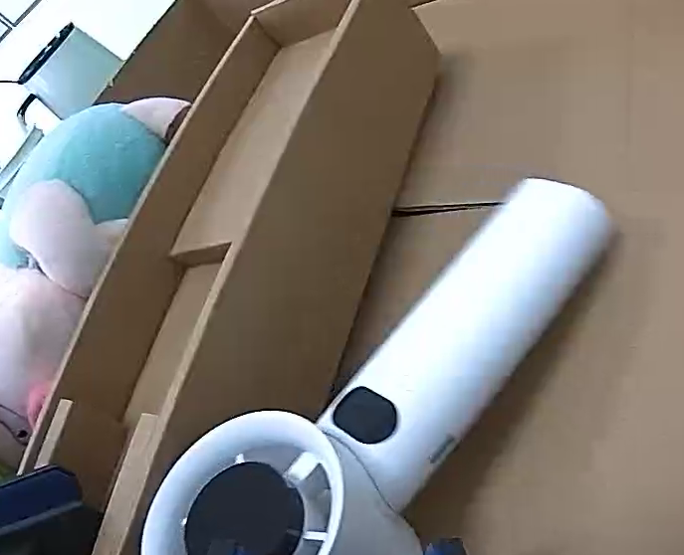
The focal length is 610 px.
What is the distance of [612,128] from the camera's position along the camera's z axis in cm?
20.5

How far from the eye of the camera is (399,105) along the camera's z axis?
0.240 m

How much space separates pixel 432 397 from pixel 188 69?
31.2 cm

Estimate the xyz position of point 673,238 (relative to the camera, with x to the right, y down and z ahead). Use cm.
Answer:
(10.0, -1.6, 16.7)

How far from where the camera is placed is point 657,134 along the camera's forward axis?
0.629 feet

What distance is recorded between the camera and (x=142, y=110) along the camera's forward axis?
0.858ft

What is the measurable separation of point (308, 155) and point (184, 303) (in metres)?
0.078

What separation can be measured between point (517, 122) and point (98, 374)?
7.41 inches

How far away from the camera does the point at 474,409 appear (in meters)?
0.153

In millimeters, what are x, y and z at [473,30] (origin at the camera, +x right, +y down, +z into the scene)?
(66, -129, 291)

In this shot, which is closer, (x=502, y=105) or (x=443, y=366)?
(x=443, y=366)

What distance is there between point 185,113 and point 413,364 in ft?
0.572

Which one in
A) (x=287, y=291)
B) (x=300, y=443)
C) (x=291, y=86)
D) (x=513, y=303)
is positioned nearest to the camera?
(x=300, y=443)

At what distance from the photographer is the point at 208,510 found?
0.438ft

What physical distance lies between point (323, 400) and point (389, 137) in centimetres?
10.4

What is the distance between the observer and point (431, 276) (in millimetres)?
213

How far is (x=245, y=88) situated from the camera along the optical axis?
275 millimetres

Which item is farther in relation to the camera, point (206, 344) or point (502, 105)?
point (502, 105)

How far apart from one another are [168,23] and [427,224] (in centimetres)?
25.3

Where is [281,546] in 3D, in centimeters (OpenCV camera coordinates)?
(-1.3, 5.7, 12.1)

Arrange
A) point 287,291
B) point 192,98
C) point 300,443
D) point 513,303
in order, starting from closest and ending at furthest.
1. point 300,443
2. point 513,303
3. point 287,291
4. point 192,98

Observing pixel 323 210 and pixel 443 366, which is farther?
pixel 323 210

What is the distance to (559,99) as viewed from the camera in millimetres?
228
